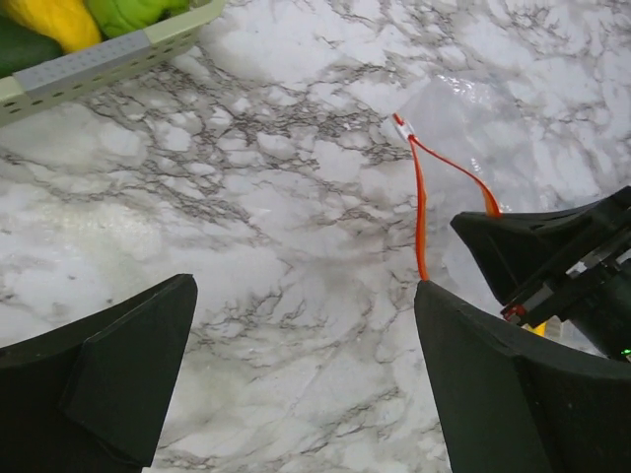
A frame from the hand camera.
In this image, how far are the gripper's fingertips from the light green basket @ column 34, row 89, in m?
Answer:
0.204
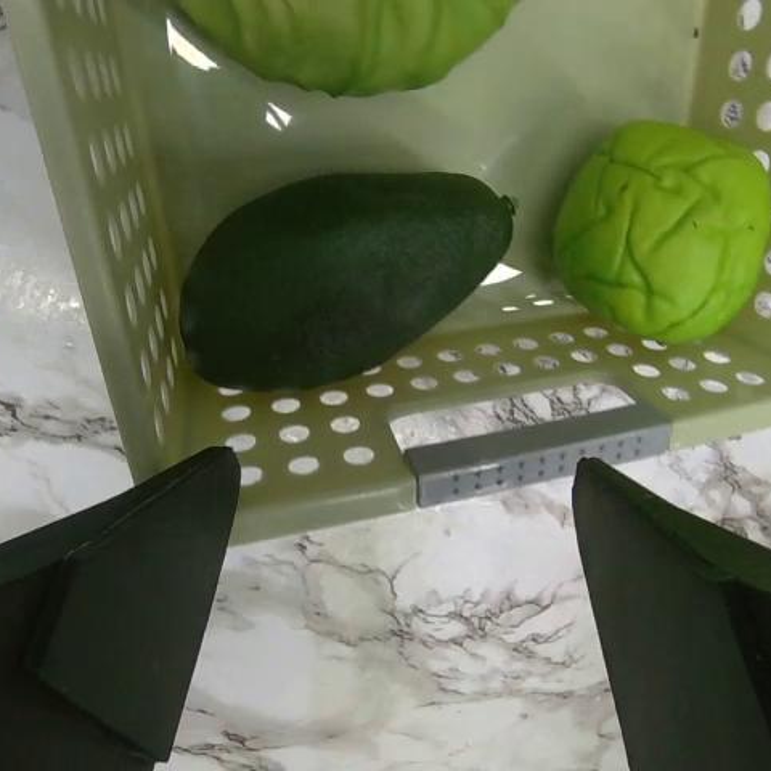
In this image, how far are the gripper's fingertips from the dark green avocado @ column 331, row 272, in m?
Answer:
0.052
